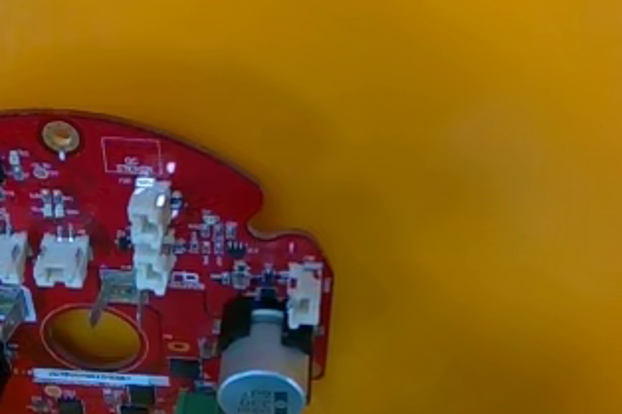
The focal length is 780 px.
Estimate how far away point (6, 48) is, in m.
0.135
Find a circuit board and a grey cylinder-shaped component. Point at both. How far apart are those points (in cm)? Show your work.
Circuit board: pixel (28, 224), depth ≈ 13.5 cm
Grey cylinder-shaped component: pixel (260, 375), depth ≈ 13.2 cm
Offset across the image ≈ 4.8 cm
Depth offset = 13.5 - 13.2 = 0.3 cm
Distance = sqrt(offset across the image^2 + depth offset^2) = sqrt(4.8^2 + 0.3^2) = 4.8 cm
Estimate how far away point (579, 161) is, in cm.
14.2
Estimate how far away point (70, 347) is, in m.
0.156
